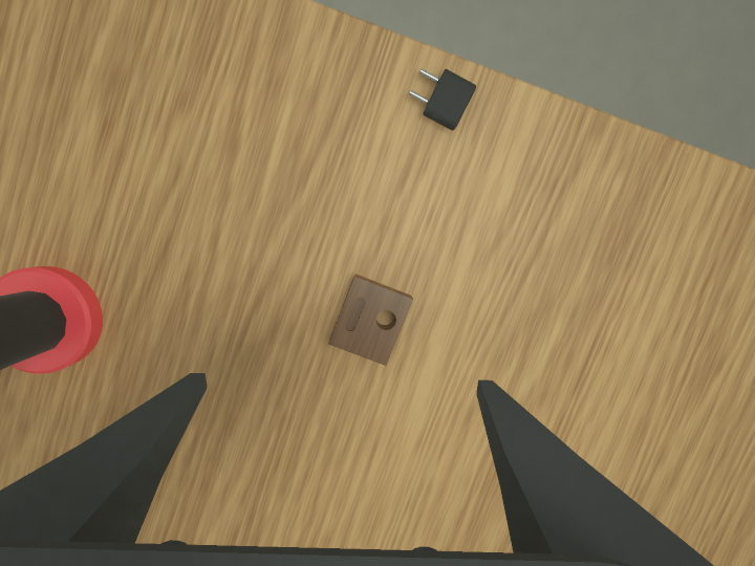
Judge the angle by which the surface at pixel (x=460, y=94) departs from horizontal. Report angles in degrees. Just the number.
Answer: 0
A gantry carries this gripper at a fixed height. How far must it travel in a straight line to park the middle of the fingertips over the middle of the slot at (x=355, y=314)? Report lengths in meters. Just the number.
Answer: 0.026
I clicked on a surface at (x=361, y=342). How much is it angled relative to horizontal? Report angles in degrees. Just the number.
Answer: 0
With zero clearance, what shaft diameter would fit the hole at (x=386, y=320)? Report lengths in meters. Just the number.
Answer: 0.017
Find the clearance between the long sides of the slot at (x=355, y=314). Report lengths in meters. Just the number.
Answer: 0.008
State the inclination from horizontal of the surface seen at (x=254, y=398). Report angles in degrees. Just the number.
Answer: 0
